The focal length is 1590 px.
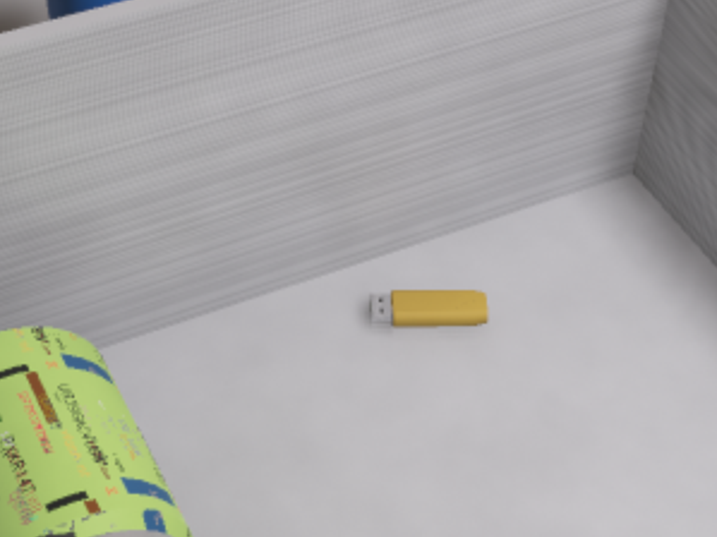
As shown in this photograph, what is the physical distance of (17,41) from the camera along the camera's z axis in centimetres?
56.0

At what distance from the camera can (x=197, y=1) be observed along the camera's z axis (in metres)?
0.583

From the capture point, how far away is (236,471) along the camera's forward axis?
0.638 meters

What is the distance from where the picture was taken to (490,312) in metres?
0.703

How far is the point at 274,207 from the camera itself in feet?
2.209

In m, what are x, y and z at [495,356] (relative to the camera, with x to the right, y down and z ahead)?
(0.059, 0.038, 0.686)

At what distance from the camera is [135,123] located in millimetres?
608

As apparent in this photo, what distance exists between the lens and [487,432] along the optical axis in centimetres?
65.6

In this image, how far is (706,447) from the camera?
0.653 metres

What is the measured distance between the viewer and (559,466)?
0.644 metres
